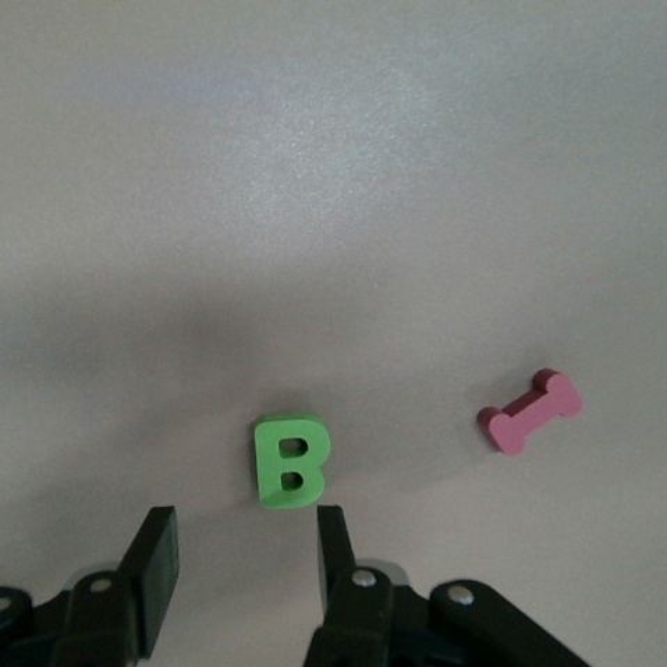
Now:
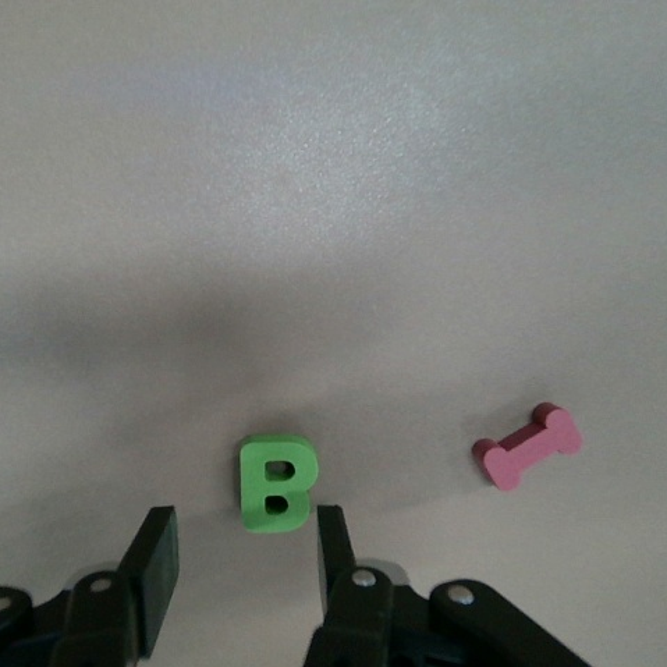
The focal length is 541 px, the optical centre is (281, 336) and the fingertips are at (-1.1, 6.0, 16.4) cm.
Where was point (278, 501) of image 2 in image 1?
[293, 477]
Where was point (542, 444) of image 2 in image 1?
[544, 409]
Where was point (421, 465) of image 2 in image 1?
[428, 436]
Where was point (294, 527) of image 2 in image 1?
[310, 501]
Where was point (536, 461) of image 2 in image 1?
[539, 425]
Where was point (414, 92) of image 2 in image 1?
[402, 76]
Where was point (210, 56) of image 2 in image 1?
[205, 51]
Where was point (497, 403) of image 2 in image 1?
[499, 371]
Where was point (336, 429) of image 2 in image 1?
[345, 405]
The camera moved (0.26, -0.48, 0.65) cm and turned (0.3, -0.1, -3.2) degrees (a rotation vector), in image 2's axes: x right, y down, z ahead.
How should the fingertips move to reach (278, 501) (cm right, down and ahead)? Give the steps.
Same point in image 1: (293, 477)
Lens distortion: small
Without the rotation = (293, 477) rotated by (-0.3, 0.1, 3.2) degrees = (286, 481)
Parallax in y = 481 - 501 = -20 px
Pixels from centre = 481 - 336 = 145 px
Depth = (focal length · move down - pixels from centre · move ahead) / parallax = (541 · (-0.48) - 145 · 0.65) / (-20) = (-259.68 - 94.25) / (-20) = -353.93 / (-20) = 17.7 cm
Right of the camera = (x - centre x) · depth / focal length = (278 - 281) · 17.7 / 541 = -0.1 cm
Down from the camera = (y - centre y) · depth / focal length = (501 - 336) · 17.7 / 541 = 5.4 cm
Offset = (right, down, depth) - fingertips = (-0.1, 5.4, 17.7) - (-1.1, 6.0, 16.4) = (1.0, -0.6, 1.3) cm
Between the fingers? maybe
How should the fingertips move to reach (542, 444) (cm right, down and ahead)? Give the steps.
Same point in image 1: (544, 409)
Lens distortion: small, but the shift is too small to rely on once the turn is undone
Depth ≈ 17.2 cm
Right of the camera = (x - centre x) · depth / focal length = (542 - 281) · 17.2 / 541 = 8.3 cm
Down from the camera = (y - centre y) · depth / focal length = (444 - 336) · 17.2 / 541 = 3.4 cm
Offset = (right, down, depth) - fingertips = (8.3, 3.4, 17.2) - (-1.1, 6.0, 16.4) = (9.4, -2.6, 0.8) cm
Between the fingers? no
